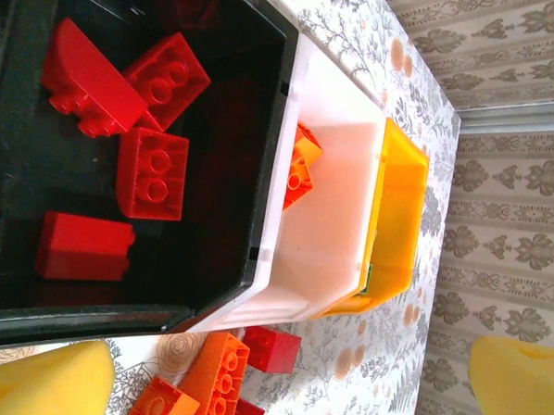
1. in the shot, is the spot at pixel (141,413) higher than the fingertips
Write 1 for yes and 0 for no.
0.
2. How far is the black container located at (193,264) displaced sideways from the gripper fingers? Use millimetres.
The side offset from the fingertips to the black container located at (193,264) works out to 54 mm to the left.
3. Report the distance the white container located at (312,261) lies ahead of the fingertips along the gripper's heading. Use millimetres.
Measured along the approach axis, the fingertips are short of the white container located at (312,261) by 187 mm.
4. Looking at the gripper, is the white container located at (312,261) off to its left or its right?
Relative to the gripper, the white container located at (312,261) is on the right.
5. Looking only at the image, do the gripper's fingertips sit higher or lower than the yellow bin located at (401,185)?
The gripper's fingertips are lower in the image.
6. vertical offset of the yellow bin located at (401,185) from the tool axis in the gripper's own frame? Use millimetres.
The TCP, moving up or down in the tool frame to center on the yellow bin located at (401,185), needs to go 61 mm down.
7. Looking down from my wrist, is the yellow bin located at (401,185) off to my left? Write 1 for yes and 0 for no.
0
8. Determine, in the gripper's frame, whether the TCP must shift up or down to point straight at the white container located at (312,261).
In the gripper's frame, the vertical direction toward the white container located at (312,261) is down.
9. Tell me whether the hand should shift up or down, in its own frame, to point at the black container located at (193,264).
For pointing at the black container located at (193,264), the required vertical shift in gripper coordinates is down.
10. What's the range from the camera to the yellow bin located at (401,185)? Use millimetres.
The estimated depth of the yellow bin located at (401,185) from the camera is 386 mm.
